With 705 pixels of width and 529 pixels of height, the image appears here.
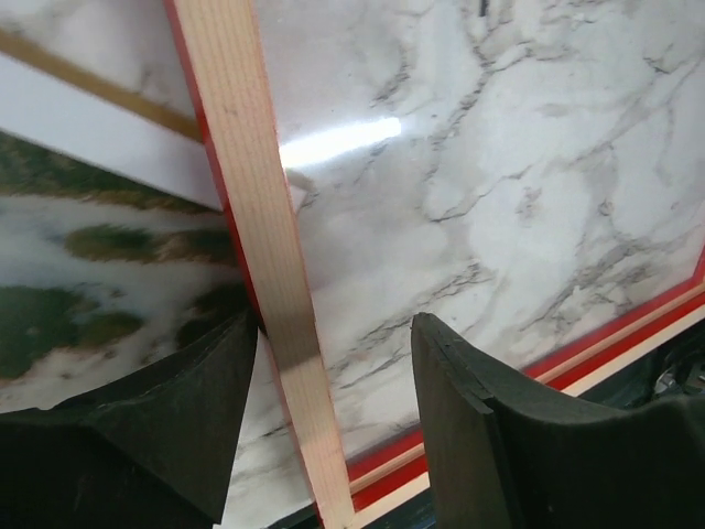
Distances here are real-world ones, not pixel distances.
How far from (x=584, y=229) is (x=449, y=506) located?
18.5cm

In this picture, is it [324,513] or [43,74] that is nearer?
[43,74]

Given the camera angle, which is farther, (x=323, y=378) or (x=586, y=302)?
(x=586, y=302)

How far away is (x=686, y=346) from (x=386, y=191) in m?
0.349

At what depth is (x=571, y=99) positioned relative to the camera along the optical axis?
18.4 cm

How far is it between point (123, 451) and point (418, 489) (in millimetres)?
214

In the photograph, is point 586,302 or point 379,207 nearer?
point 379,207

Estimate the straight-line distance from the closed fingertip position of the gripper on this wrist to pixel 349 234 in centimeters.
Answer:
3.5

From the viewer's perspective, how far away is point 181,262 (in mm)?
132

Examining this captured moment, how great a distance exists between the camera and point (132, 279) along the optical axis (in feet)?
0.420

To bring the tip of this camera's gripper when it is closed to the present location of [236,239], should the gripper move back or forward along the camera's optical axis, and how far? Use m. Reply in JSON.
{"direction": "back", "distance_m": 0.023}

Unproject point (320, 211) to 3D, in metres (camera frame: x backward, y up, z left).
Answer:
(-0.153, 0.021, 0.013)

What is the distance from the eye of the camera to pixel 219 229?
0.133 metres

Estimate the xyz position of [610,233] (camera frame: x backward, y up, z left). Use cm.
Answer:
(-24.4, 2.1, -14.6)

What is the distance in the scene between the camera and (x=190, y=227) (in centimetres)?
12.9

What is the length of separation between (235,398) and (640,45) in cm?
21.9

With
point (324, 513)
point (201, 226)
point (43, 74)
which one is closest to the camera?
point (43, 74)

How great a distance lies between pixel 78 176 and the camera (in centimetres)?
11.0

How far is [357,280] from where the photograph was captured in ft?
0.575

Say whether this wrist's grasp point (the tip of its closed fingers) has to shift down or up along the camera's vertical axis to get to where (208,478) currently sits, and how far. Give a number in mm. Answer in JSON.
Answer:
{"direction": "down", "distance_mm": 28}

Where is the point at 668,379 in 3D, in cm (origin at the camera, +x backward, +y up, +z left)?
(-37.0, -9.5, -27.1)

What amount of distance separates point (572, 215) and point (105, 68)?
0.209 m

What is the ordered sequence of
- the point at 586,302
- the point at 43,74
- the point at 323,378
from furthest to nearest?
the point at 586,302 → the point at 323,378 → the point at 43,74

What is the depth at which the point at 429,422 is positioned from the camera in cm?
11.8

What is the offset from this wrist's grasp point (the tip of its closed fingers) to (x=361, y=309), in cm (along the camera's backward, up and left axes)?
(-3.4, 0.2, -0.9)

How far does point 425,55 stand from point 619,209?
159mm

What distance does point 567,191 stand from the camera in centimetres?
21.0
